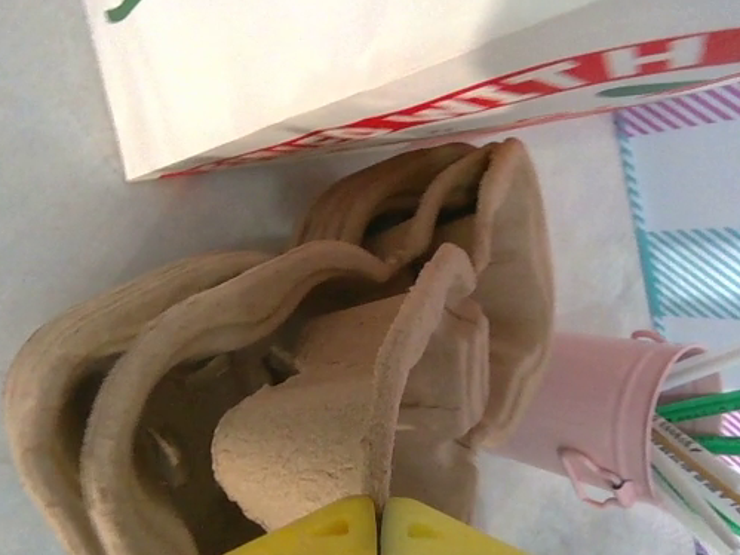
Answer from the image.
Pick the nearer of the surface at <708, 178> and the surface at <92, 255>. the surface at <92, 255>
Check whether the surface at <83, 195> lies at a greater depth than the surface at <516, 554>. yes
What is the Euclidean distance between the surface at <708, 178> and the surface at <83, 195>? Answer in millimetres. 460 mm
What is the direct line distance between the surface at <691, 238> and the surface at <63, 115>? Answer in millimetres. 486 mm
